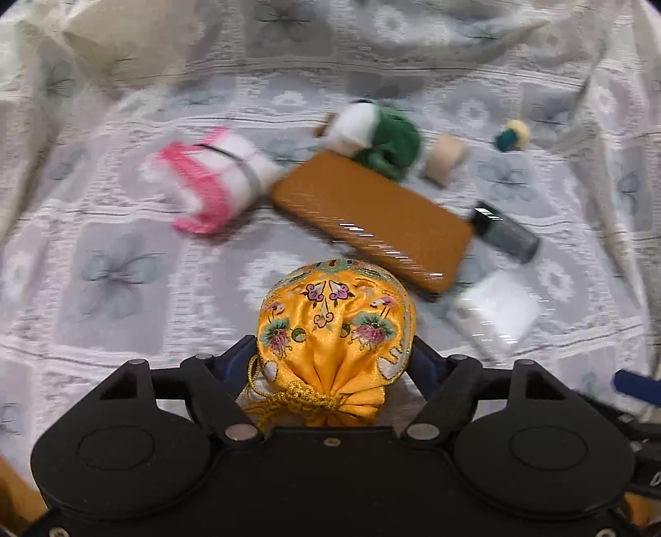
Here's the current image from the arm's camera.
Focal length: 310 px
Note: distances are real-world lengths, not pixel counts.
* **distance from pixel <86, 226> to pixel <122, 122>:** 17.0 centimetres
* **yellow embroidered drawstring pouch visible:** YES
* **pixel <436, 443> camera range:** 5.5 centimetres
